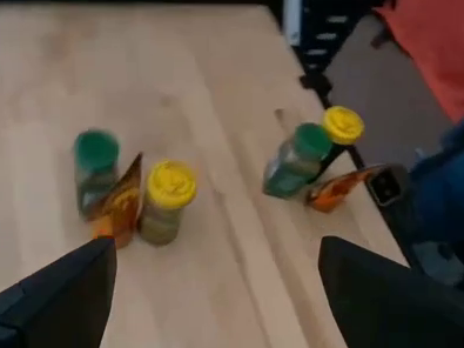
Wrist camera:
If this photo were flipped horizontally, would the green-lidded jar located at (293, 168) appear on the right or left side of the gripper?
left
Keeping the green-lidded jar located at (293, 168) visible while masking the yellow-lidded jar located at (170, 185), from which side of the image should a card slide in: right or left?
left
